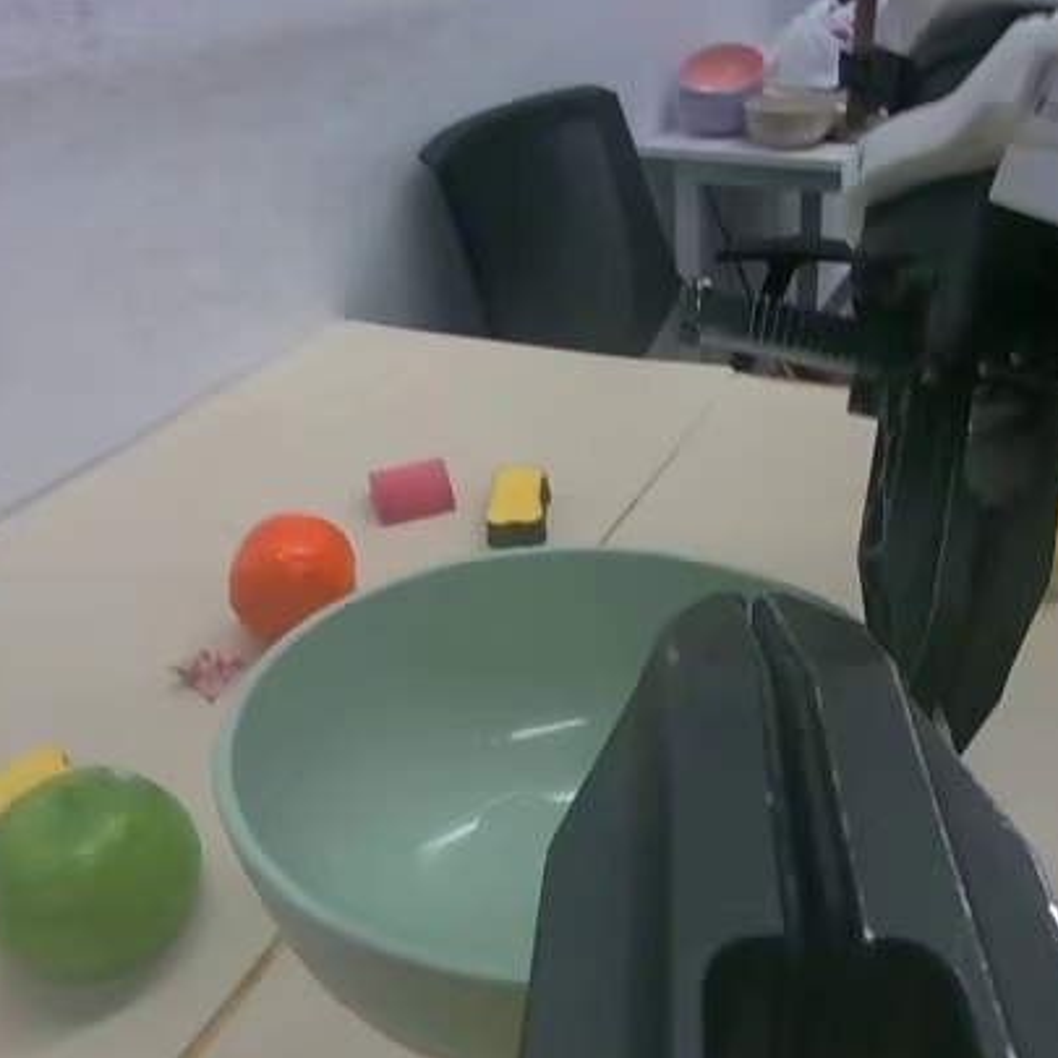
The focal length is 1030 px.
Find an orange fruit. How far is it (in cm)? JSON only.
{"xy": [293, 562], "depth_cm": 50.4}
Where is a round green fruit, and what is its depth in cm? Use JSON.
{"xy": [90, 868], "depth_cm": 33.0}
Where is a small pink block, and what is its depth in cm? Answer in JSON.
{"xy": [414, 489], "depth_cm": 64.5}
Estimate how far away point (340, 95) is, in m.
0.89
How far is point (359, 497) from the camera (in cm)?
69.5
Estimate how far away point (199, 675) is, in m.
0.51
